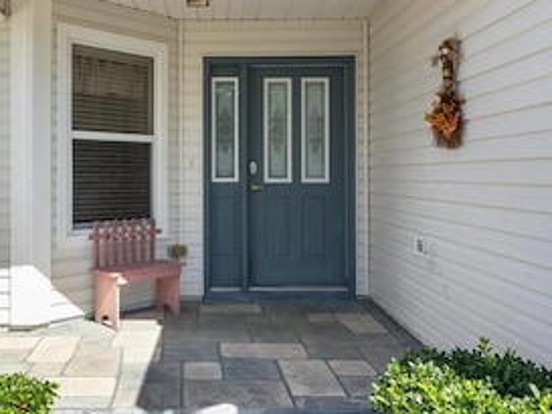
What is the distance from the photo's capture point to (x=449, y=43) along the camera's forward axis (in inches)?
150

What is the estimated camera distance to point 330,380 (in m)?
3.56

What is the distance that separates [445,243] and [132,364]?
2090 mm

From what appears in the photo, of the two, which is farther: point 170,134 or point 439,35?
point 170,134

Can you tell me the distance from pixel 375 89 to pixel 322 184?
37.7 inches

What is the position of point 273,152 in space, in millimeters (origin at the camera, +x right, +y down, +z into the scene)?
(-46, -506, 5672)

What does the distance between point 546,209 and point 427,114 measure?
4.13 ft

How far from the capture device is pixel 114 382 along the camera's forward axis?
11.1ft

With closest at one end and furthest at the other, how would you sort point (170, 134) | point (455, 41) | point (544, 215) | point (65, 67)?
1. point (544, 215)
2. point (455, 41)
3. point (65, 67)
4. point (170, 134)

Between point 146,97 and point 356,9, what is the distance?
1938mm

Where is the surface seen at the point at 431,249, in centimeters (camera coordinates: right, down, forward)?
(100, 28, 427)

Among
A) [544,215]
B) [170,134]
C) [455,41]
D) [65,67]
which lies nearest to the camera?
[544,215]

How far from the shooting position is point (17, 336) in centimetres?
431

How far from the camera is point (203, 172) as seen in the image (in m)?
5.51

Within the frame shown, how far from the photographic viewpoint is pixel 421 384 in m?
2.16

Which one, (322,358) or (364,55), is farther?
(364,55)

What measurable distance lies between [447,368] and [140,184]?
3471mm

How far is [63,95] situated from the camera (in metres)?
4.56

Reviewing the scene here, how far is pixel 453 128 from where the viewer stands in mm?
3756

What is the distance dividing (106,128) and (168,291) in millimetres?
1462

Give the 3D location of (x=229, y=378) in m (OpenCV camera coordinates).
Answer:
(-0.28, 0.98, 3.53)

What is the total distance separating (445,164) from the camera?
4.00 m

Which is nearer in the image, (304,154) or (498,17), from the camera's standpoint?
(498,17)
